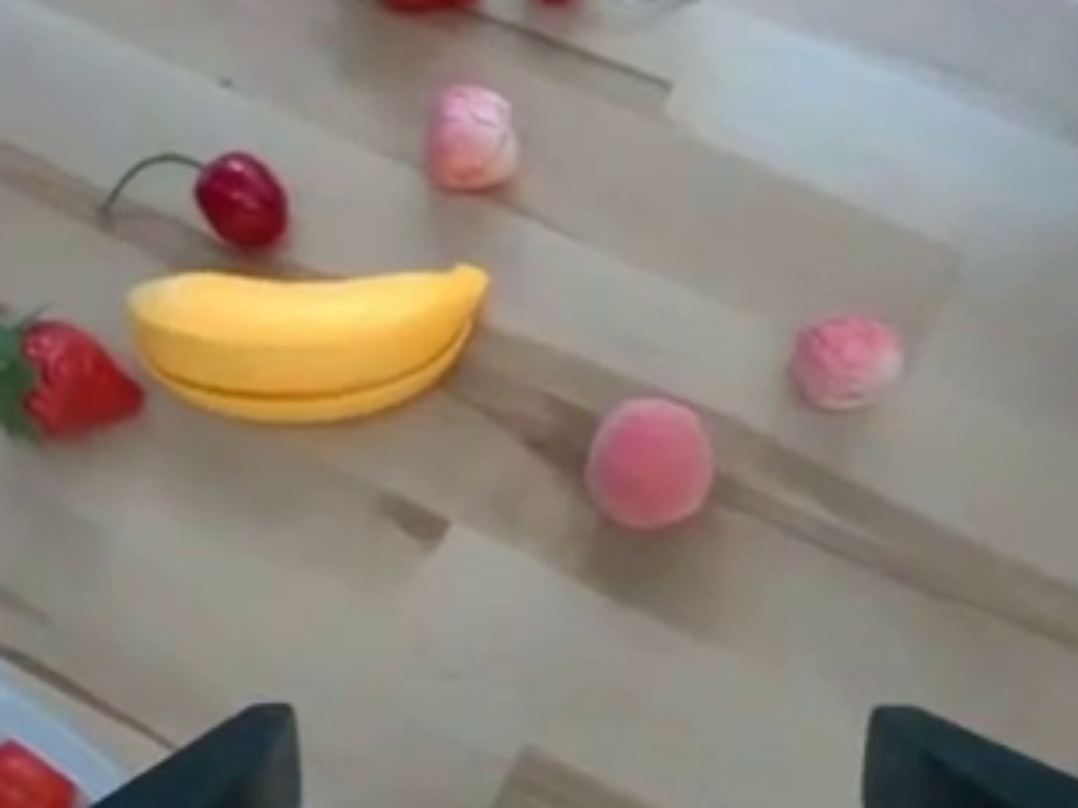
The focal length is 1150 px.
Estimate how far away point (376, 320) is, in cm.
29.1
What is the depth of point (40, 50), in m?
0.345
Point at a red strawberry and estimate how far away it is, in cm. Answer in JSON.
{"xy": [64, 390], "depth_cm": 29.3}
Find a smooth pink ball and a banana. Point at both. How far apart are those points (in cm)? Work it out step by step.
Smooth pink ball: pixel (645, 452), depth: about 28.5 cm
Banana: pixel (274, 351), depth: about 28.9 cm
Gap in the image plane: about 9.7 cm
Depth gap = 28.9 - 28.5 = 0.4 cm
Straight-line distance = sqrt(gap in the image plane^2 + depth gap^2) = sqrt(9.7^2 + 0.4^2) = 9.7 cm
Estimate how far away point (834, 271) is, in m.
0.317
